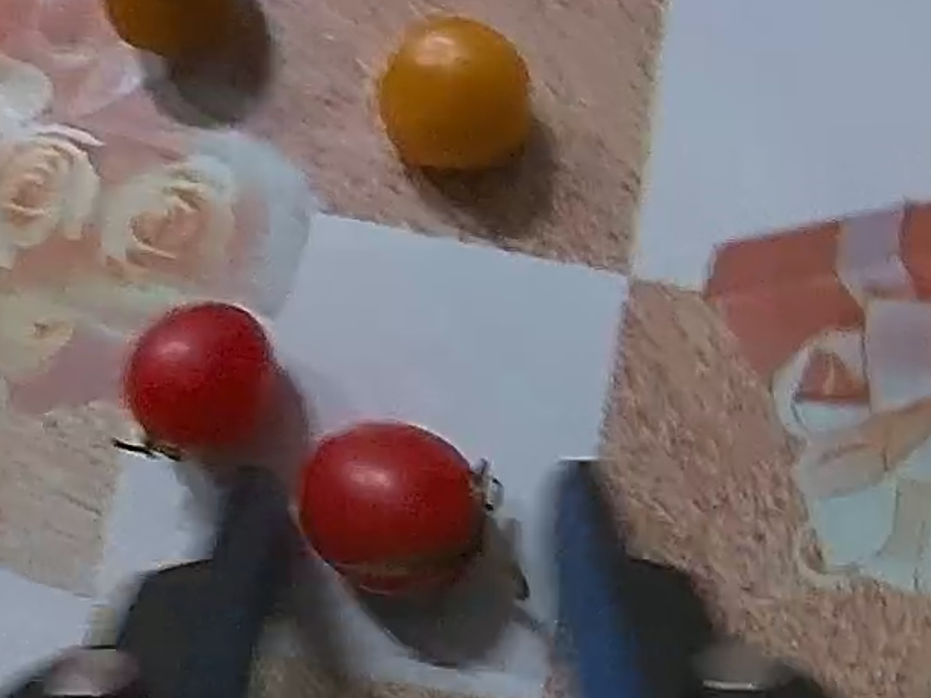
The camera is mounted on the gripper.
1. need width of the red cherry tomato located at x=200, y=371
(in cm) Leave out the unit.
1.9
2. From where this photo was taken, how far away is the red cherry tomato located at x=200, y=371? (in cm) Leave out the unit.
11.3
